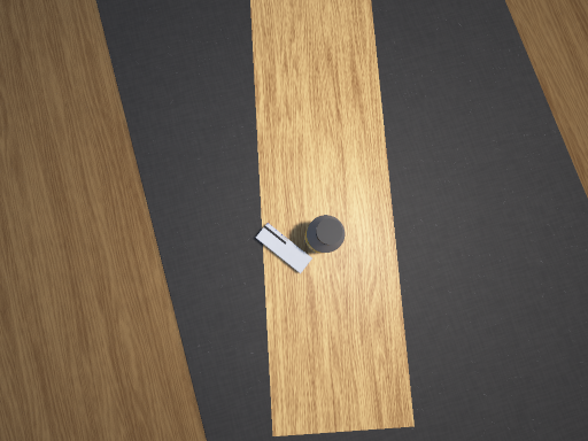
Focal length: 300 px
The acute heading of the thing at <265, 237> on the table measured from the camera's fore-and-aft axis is 54 degrees.
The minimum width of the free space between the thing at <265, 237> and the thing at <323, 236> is 9 millimetres.
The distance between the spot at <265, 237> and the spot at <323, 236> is 122 millimetres.
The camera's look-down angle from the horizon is 83 degrees.
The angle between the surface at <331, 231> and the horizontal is 0 degrees.
